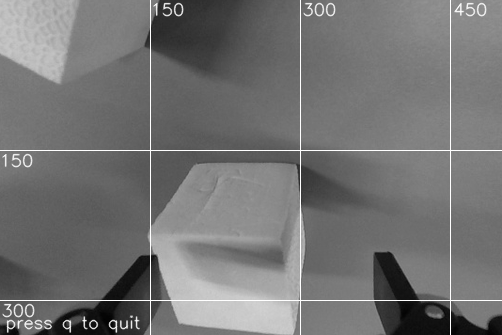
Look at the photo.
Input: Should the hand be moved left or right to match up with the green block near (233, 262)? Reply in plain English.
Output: With the gripper as reference, the green block near (233, 262) sits to the left.
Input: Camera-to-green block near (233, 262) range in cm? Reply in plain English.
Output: The green block near (233, 262) is at a depth of 15.3 centimetres.
